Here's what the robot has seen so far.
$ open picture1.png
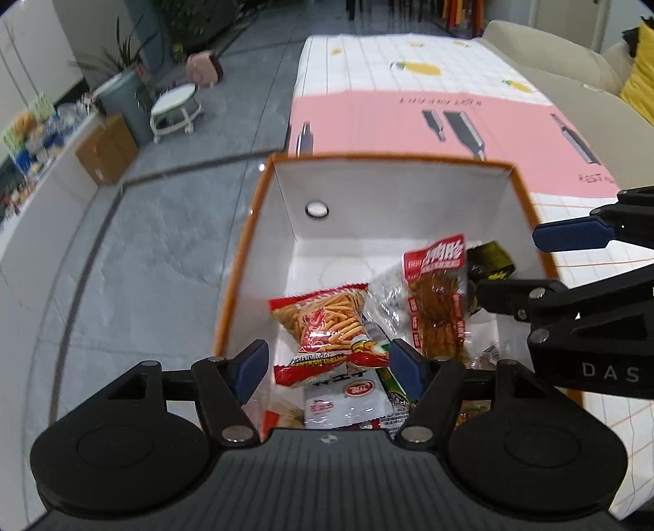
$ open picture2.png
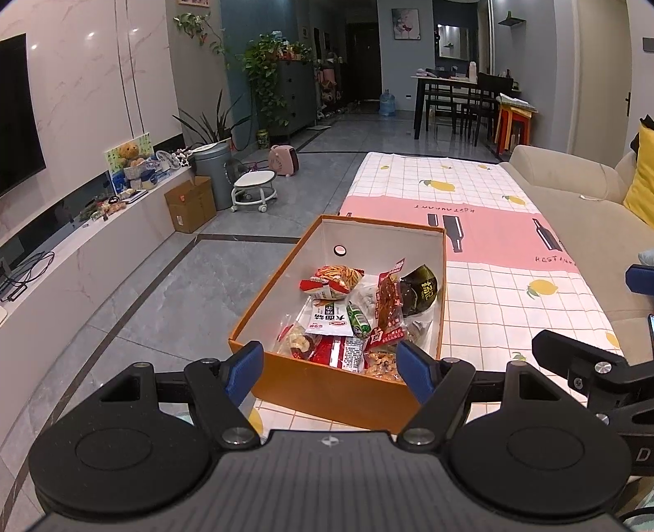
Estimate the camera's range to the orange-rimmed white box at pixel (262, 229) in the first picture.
Depth: 22.7 cm.
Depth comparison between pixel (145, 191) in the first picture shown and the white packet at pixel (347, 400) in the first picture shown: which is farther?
pixel (145, 191) in the first picture shown
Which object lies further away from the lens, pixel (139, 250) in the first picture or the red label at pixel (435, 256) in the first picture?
That would be pixel (139, 250) in the first picture.
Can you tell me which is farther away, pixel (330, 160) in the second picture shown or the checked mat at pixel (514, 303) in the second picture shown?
pixel (330, 160) in the second picture shown
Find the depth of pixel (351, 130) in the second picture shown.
About 360.0 cm from the camera.
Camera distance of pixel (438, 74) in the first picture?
Depth: 55.0 cm.
